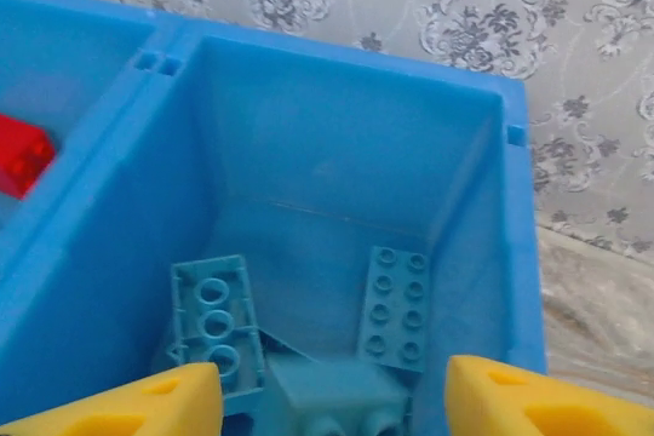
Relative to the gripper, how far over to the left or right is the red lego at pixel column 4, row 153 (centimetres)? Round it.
left 18
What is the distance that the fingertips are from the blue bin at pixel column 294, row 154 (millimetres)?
165
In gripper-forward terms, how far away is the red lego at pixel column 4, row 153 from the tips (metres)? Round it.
0.17
